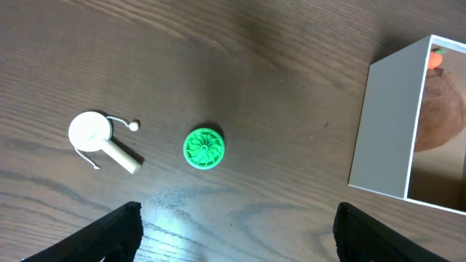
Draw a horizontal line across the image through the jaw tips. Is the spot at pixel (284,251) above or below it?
below

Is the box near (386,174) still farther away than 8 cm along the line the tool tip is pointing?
yes

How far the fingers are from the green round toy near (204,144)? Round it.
~21 cm

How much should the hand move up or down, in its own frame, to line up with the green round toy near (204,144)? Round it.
7 cm down

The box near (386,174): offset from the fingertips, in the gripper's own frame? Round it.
18 cm to the right; 9 cm down; 15 cm forward

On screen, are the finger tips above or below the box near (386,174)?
below

